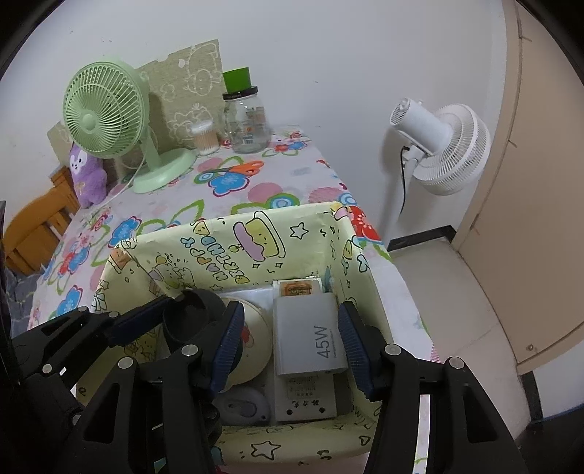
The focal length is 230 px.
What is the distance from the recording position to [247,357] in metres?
0.161

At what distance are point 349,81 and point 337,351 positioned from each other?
0.627 meters

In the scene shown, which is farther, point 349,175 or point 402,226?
point 402,226

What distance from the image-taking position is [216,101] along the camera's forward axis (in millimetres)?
451

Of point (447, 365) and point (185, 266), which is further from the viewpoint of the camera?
point (185, 266)

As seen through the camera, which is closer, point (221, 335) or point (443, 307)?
point (221, 335)

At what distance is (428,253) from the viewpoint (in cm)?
107.7

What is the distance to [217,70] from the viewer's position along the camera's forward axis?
39.0cm

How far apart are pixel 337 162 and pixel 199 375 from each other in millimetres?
695

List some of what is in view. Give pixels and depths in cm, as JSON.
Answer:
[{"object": "white packet", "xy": [306, 397], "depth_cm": 13.3}, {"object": "round cream tin", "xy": [255, 343], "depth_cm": 16.7}]

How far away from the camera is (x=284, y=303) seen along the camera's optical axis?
0.154 metres

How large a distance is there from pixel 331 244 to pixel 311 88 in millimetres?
513

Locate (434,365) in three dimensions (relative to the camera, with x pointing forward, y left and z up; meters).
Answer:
(0.066, -0.057, -0.046)

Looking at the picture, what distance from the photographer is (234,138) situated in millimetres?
413

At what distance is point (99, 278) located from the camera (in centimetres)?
26.3

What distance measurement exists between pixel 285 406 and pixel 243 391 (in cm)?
4.4

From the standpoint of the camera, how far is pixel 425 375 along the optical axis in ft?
0.206

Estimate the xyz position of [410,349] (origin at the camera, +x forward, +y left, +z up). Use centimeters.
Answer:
(16.7, -10.8, -9.0)
